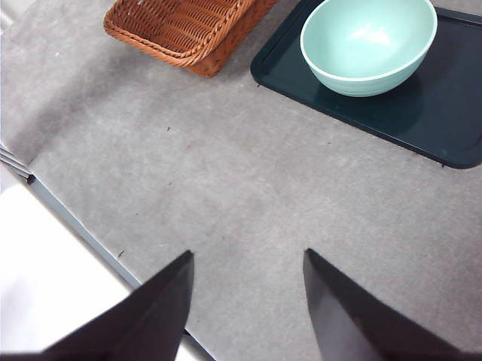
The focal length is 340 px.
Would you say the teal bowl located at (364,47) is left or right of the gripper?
right
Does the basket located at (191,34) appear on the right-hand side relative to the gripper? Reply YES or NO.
NO
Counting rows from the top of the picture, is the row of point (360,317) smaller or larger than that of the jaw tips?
larger
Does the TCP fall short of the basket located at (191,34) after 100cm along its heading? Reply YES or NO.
NO
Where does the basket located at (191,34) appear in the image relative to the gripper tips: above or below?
above
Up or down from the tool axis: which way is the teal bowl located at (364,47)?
up
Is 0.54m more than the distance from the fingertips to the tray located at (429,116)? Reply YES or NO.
YES
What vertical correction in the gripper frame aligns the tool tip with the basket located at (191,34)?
up by 3.5in
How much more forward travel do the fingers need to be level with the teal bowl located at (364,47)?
11.6in
